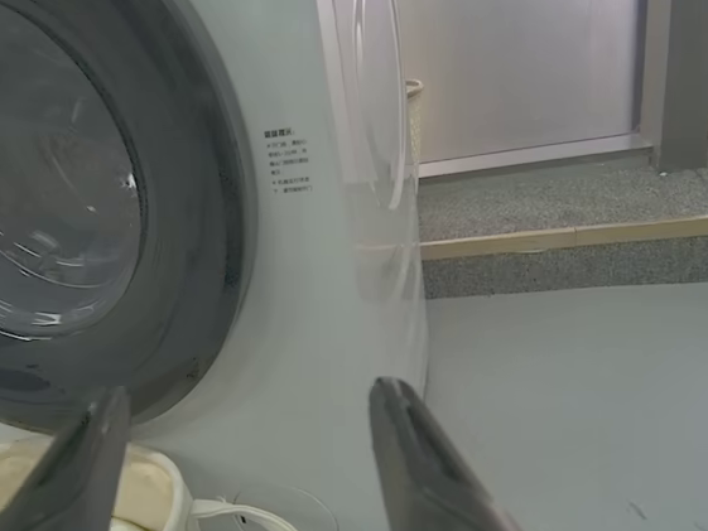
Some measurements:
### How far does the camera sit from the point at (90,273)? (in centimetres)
About 58.7 centimetres.

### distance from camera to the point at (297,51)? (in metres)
About 0.426 metres.

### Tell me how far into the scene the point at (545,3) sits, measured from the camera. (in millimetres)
About 1355 millimetres.

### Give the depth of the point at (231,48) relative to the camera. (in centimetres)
About 43.0 centimetres.

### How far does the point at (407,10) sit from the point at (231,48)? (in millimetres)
About 1030 millimetres.

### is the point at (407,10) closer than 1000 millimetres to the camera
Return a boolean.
False

